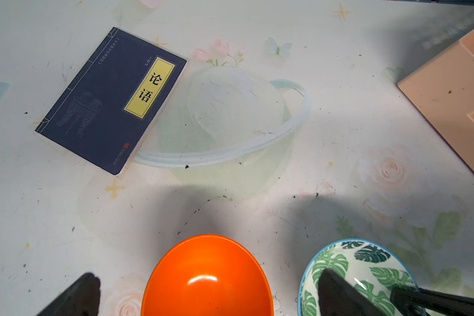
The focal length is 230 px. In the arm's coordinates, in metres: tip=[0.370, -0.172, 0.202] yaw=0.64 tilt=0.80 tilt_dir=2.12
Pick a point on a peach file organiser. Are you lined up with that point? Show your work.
Peach file organiser: pixel (473, 90)
Spot straight below the gripper: (195, 245)
Gap right in the image: about 0.338 m
Gap up in the image: about 0.164 m
Image right, in the arm's axes = (cos(yaw), sin(yaw)) = (cos(0.64), sin(0.64)) = (0.802, 0.597)
Image up, in the arm's axes = (-sin(yaw), cos(yaw)) = (-0.597, 0.802)
Move = gap right * image right + gap up * image up = 0.338 * (0.802, 0.597) + 0.164 * (-0.597, 0.802) = (0.173, 0.333) m
New position = tip + move = (0.370, -0.172) + (0.173, 0.333) = (0.543, 0.161) m
Distance to move = sqrt(0.173^2 + 0.333^2) = 0.375 m
Lined up (within 0.02 m)? 0.375 >= 0.02, so no
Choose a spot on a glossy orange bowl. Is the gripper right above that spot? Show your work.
Glossy orange bowl: pixel (206, 290)
Spot straight below the gripper: (195, 245)
Gap right in the image: about 0.015 m
Gap up in the image: about -0.046 m
Image right, in the arm's axes = (cos(yaw), sin(yaw)) = (cos(0.64), sin(0.64)) = (0.802, 0.597)
Image up, in the arm's axes = (-sin(yaw), cos(yaw)) = (-0.597, 0.802)
Move = gap right * image right + gap up * image up = 0.015 * (0.802, 0.597) + (-0.046) * (-0.597, 0.802) = (0.039, -0.028) m
New position = tip + move = (0.370, -0.172) + (0.039, -0.028) = (0.409, -0.200) m
Distance to move = sqrt(0.039^2 + (-0.028)^2) = 0.048 m
Lined up (within 0.02 m)? 0.048 >= 0.02, so no
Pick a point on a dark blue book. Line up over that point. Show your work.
Dark blue book: pixel (99, 119)
Spot straight below the gripper: (195, 245)
Gap right in the image: about -0.128 m
Gap up in the image: about 0.141 m
Image right, in the arm's axes = (cos(yaw), sin(yaw)) = (cos(0.64), sin(0.64)) = (0.802, 0.597)
Image up, in the arm's axes = (-sin(yaw), cos(yaw)) = (-0.597, 0.802)
Move = gap right * image right + gap up * image up = -0.128 * (0.802, 0.597) + 0.141 * (-0.597, 0.802) = (-0.187, 0.037) m
New position = tip + move = (0.370, -0.172) + (-0.187, 0.037) = (0.183, -0.135) m
Distance to move = sqrt((-0.187)^2 + 0.037^2) = 0.191 m
Lined up already (within 0.02 m)? 0.191 >= 0.02, so no
